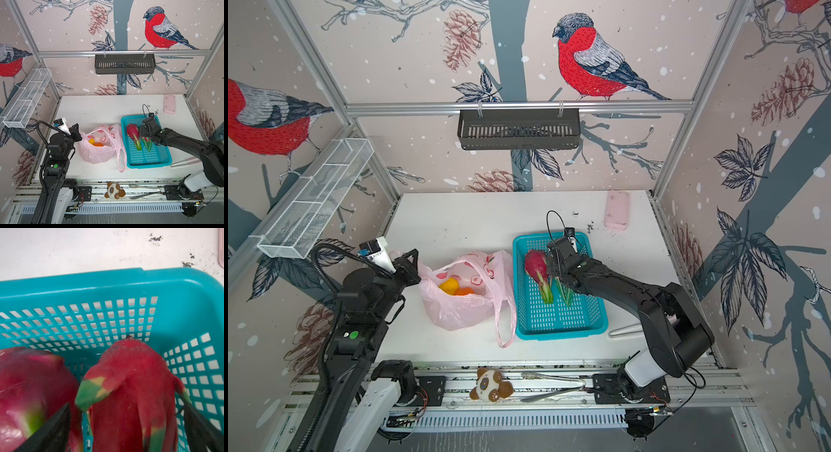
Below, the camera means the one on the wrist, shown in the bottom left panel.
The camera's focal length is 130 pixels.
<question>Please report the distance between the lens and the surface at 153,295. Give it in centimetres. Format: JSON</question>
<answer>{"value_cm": 10.6}</answer>
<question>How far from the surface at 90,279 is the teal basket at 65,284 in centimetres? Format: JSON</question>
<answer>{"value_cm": 2.0}</answer>
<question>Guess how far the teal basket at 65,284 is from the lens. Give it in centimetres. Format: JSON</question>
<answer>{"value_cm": 10.5}</answer>
